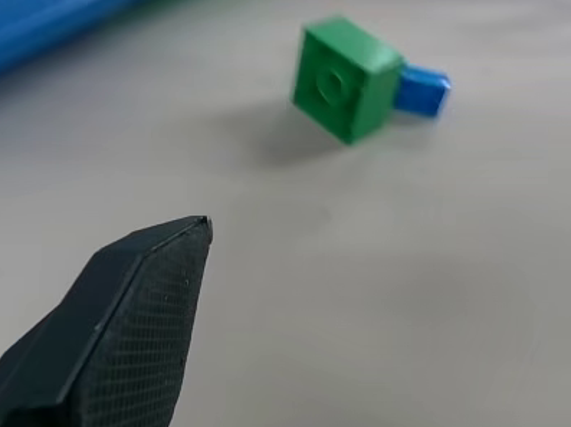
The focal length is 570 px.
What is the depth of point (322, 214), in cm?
18.5
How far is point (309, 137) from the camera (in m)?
0.21
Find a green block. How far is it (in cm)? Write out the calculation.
Location: (350, 71)
Edges: (301, 53), (392, 109)
Apparent size = √((392 - 301)² + (109 - 53)²) = 107 px
True size ≈ 3.9 cm
Depth = focal length × true size / apparent size = 570 × 3.9 / 107 = 20.8 cm
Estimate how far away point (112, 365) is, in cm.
6.3
